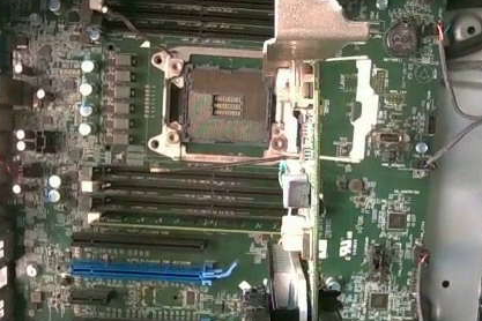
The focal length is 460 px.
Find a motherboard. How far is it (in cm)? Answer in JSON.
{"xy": [184, 174], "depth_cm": 30.8}
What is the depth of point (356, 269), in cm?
32.0
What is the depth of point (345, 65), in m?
0.307
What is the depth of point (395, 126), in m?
0.311
